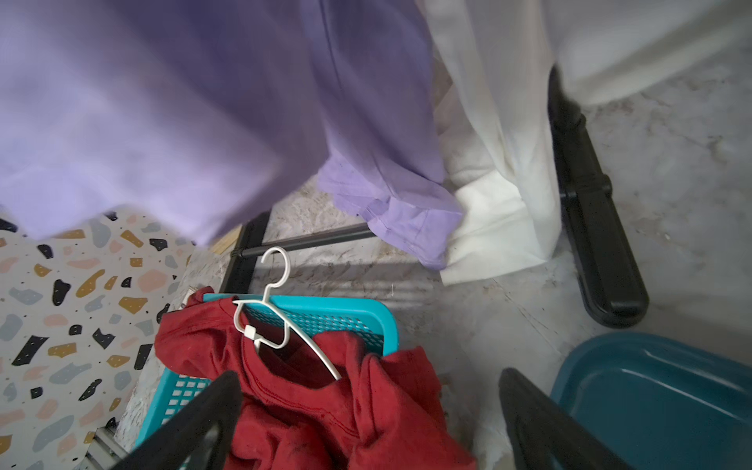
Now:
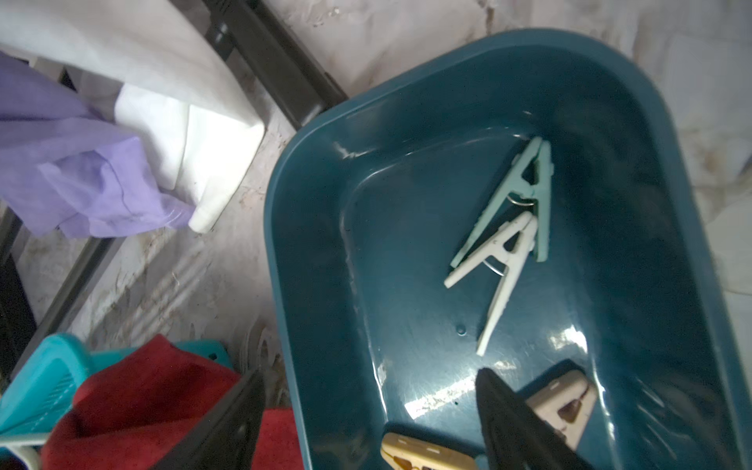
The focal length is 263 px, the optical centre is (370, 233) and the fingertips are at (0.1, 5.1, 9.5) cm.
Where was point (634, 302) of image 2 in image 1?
out of view
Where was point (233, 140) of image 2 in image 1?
[516, 251]
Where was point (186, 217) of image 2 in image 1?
[440, 267]
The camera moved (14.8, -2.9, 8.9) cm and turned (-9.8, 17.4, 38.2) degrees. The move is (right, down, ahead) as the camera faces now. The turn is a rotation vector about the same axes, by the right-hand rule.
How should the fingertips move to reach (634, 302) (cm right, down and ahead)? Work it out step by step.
In image 1: out of view, so can't triangulate
Depth ≈ 11.2 cm
Right of the camera ≈ 11.3 cm
Down from the camera ≈ 2.7 cm
Offset = (right, down, depth) - fingertips = (11.3, 2.7, 11.2) - (0.1, 5.1, 9.5) = (11.2, -2.4, 1.7) cm
Between the fingers? no
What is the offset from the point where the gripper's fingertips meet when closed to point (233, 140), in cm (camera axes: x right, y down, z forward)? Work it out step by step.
In image 1: (516, 251)
Lens distortion: small
Without the rotation = (516, 251) rotated by (9.8, -17.4, -38.2) degrees = (400, 147)
Shift in x = 400 - 233 = 167 px
Pixels from centre = 400 - 370 = 30 px
Depth = (focal length * move right - pixels from centre * move ahead) / shift = (263 * 14.8 - 30 * 8.9) / 167 = (3892.4 - 267) / 167 = 3625.4 / 167 = 21.7 cm
Right of the camera ≈ -11.3 cm
Down from the camera ≈ -7.2 cm
Offset = (right, down, depth) - fingertips = (-11.3, -7.2, 21.7) - (0.1, 5.1, 9.5) = (-11.4, -12.3, 12.2) cm
Between the fingers? no
